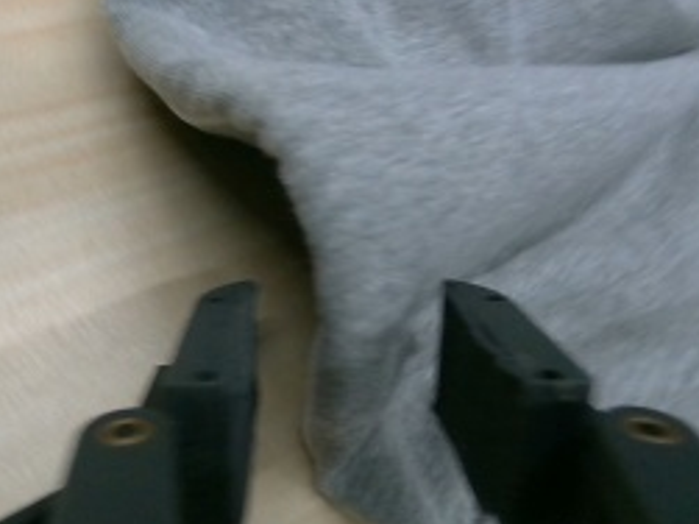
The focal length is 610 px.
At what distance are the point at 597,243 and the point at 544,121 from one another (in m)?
0.051

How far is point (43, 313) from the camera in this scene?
0.101 meters

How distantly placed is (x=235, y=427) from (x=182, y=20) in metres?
0.085

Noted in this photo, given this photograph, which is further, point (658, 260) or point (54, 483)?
point (658, 260)

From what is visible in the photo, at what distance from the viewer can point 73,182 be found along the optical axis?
114mm

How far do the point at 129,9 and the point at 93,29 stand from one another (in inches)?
0.70

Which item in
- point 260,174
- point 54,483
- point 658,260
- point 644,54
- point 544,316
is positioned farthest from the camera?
point 644,54

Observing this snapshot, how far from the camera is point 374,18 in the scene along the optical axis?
0.163 meters

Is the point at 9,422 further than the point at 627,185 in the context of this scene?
No

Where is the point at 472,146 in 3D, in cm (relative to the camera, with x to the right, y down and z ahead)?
(2.3, -2.2, 11.6)

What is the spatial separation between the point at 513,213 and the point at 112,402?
3.47 inches

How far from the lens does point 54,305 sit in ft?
0.336

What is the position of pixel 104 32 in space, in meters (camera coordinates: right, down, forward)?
(-0.054, -0.051, 0.131)

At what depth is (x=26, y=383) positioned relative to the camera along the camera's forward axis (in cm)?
9.5

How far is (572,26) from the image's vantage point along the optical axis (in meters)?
0.196

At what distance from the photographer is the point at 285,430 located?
0.095 metres

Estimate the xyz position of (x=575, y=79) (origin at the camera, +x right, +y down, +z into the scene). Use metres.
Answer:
(0.057, -0.046, 0.159)

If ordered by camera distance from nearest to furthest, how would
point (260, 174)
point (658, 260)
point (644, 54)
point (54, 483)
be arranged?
1. point (54, 483)
2. point (260, 174)
3. point (658, 260)
4. point (644, 54)

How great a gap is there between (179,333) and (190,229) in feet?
0.074

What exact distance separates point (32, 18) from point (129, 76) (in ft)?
0.077

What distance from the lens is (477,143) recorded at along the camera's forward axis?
0.118 metres

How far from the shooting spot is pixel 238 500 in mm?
75

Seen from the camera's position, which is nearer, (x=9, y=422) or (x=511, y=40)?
(x=9, y=422)
